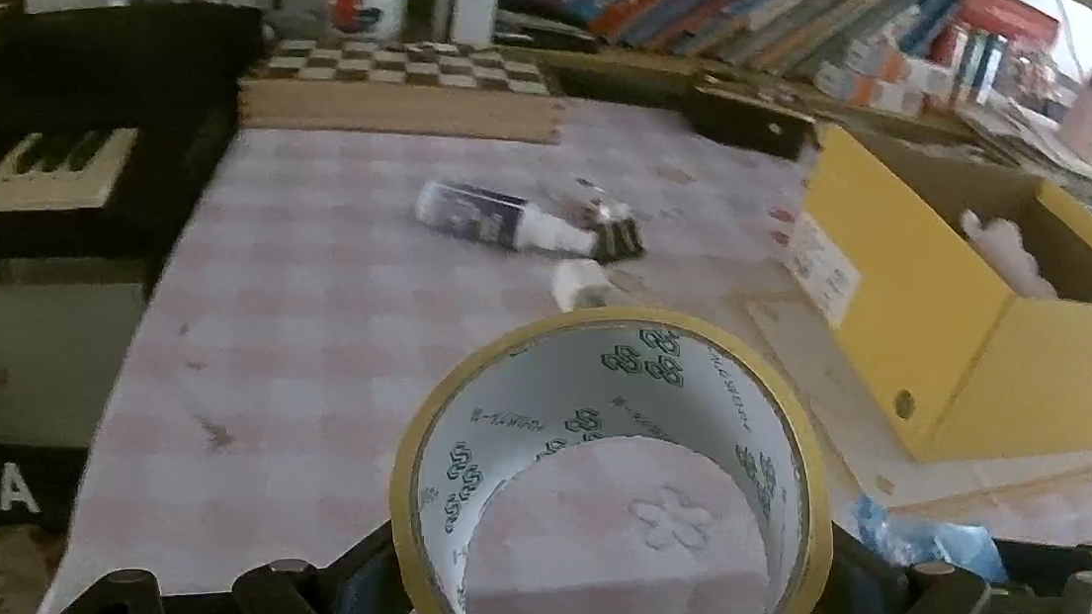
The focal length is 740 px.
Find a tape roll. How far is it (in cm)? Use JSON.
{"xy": [589, 373], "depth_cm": 15.7}
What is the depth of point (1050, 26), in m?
0.93
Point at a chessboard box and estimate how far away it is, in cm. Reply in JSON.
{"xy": [436, 87], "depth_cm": 58.3}
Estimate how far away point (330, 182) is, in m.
0.51
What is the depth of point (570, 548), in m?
0.30
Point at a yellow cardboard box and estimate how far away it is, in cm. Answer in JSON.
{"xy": [973, 369], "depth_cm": 35.4}
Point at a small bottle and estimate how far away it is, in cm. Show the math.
Location: (468, 213)
Endpoints: (417, 199), (596, 244)
Size in the image = √((596 − 417)² + (244 − 199)²) = 185 px
Real size ≈ 12.2 cm
Distance from the camera = focal length × real size ÷ size in the image = 740 × 12.2 ÷ 185 = 48.8 cm
